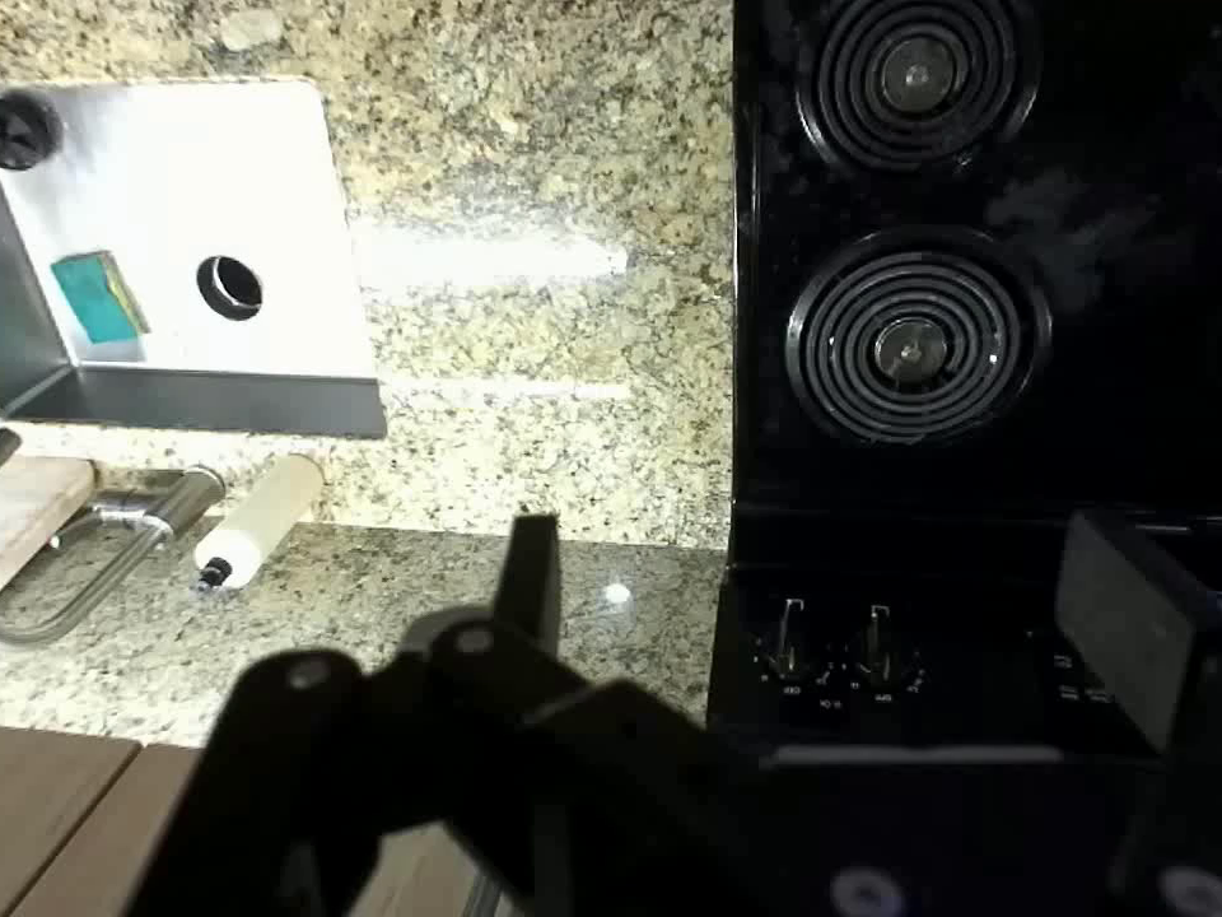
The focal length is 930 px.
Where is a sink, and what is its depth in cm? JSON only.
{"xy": [164, 228], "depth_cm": 95.0}
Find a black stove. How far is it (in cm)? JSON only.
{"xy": [1096, 256], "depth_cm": 76.4}
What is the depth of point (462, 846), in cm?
11.3
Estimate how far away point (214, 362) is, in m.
1.029
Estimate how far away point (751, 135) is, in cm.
75.4
